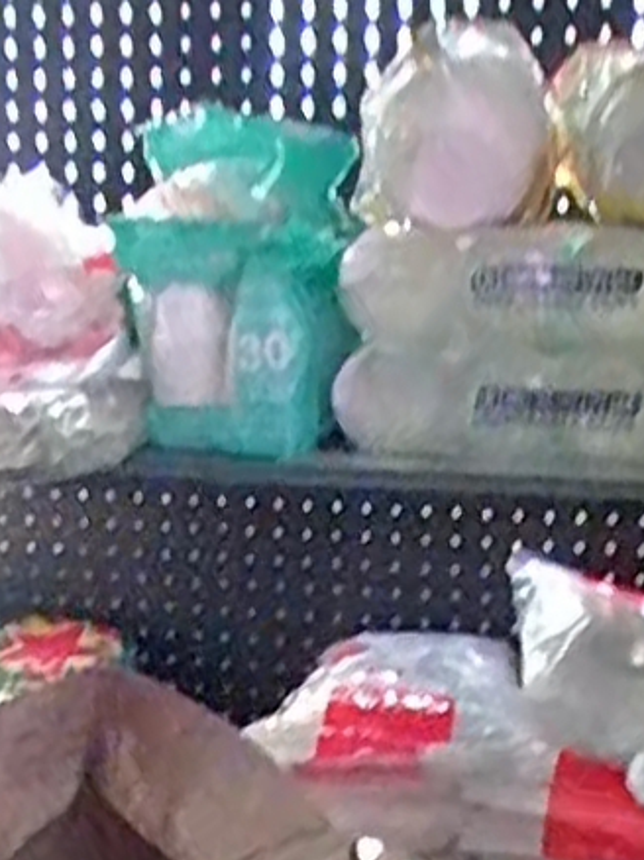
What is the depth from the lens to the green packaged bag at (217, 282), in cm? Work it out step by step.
Opposite edges: (233, 109), (233, 454)
True span across the view ≈ 23.5 cm
Span in pixels = 454 − 109 = 345 px
Focal length ≈ 1340 px
Depth = focal length × true span ÷ span in pixels = 1340 × 23.5 ÷ 345 = 91.3 cm
